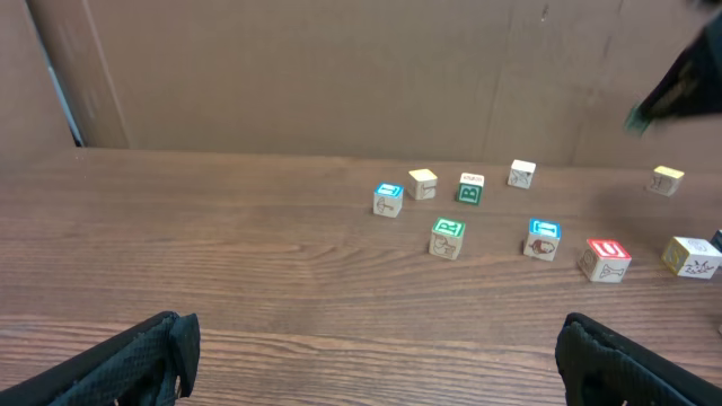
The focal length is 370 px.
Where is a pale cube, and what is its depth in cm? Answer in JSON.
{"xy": [605, 259], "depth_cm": 34.8}
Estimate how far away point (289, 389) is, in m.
0.257
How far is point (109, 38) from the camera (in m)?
0.587
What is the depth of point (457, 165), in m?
0.601
